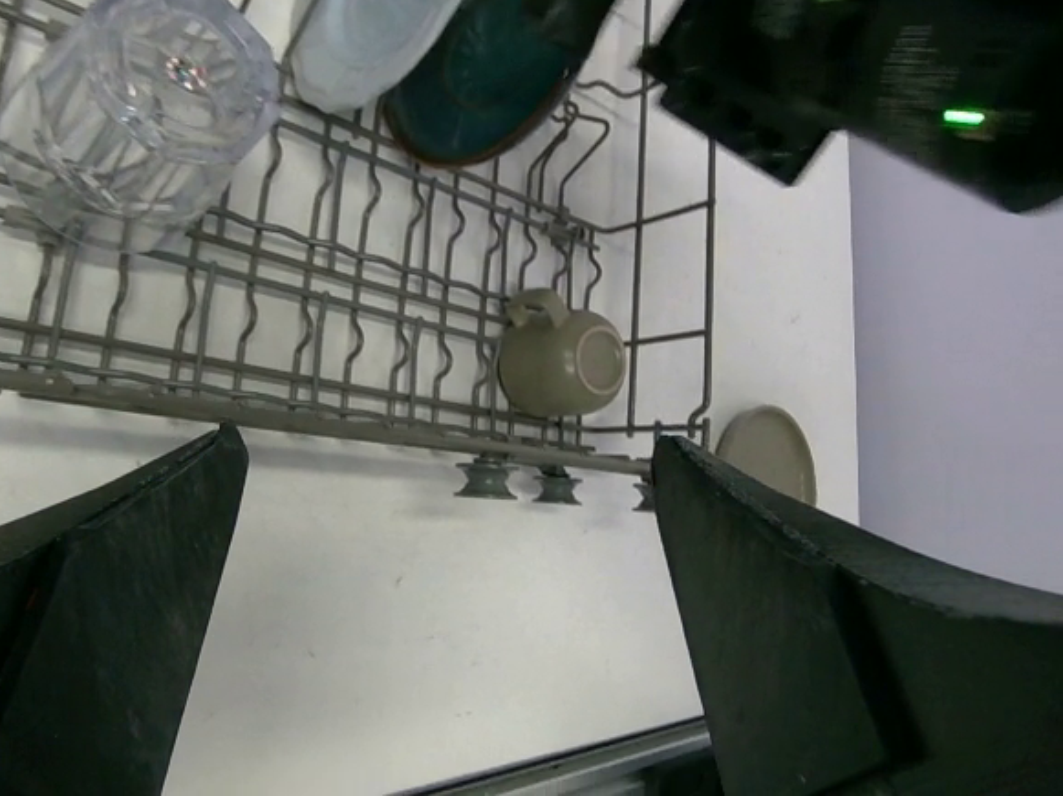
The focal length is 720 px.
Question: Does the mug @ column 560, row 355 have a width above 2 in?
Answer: yes

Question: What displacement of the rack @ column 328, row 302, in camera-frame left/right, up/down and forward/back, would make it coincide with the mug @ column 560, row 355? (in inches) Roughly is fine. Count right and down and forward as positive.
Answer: 5, 1, 1

